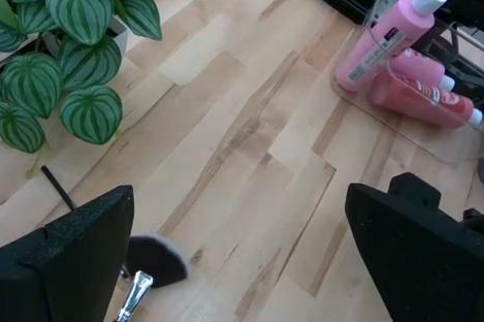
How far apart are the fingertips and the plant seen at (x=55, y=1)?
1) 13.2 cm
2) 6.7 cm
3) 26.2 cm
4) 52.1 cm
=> 3
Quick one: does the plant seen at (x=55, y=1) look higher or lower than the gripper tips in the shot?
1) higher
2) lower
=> 1
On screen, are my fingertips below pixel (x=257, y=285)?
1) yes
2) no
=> 2
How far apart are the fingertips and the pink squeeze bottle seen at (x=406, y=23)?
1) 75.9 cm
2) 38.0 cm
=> 2
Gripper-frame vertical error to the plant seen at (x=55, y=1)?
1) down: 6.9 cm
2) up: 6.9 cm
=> 2
